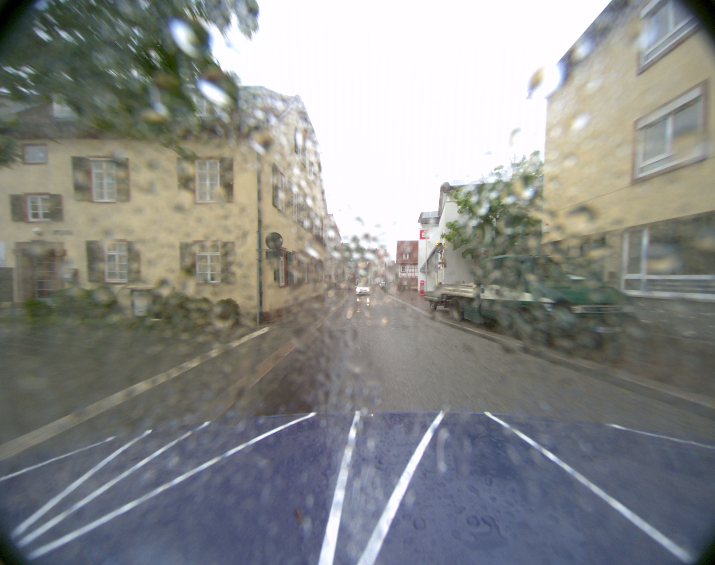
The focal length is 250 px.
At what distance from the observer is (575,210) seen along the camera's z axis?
9.87 m

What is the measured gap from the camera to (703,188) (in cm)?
606

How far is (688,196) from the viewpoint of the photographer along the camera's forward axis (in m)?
6.34

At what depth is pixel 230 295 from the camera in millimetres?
8927

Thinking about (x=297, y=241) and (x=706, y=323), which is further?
(x=297, y=241)

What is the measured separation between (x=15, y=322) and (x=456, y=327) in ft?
46.3

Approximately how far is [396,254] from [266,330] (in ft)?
151

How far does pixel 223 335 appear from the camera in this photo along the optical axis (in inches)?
301

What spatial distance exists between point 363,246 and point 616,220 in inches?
1870

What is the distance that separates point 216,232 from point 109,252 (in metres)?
4.24

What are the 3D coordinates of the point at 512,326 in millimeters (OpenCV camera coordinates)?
(3863, 1039, 6294)

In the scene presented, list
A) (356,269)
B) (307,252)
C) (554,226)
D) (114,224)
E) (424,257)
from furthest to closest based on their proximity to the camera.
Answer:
(356,269)
(424,257)
(307,252)
(554,226)
(114,224)

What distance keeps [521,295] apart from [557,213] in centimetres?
752

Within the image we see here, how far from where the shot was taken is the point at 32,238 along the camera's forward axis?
30.2 feet

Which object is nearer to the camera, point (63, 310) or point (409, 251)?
point (63, 310)

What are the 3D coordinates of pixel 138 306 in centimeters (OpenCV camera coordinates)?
(-629, 59, 718)

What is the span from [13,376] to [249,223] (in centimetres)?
622

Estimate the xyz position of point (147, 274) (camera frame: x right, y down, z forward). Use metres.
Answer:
(-7.62, -0.39, 9.07)

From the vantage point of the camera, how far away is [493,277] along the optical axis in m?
7.36

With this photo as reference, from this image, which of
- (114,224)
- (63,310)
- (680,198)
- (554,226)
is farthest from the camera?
(554,226)

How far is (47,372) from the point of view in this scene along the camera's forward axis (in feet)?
14.5

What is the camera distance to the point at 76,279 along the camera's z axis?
30.0ft

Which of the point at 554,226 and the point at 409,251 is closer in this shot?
the point at 554,226
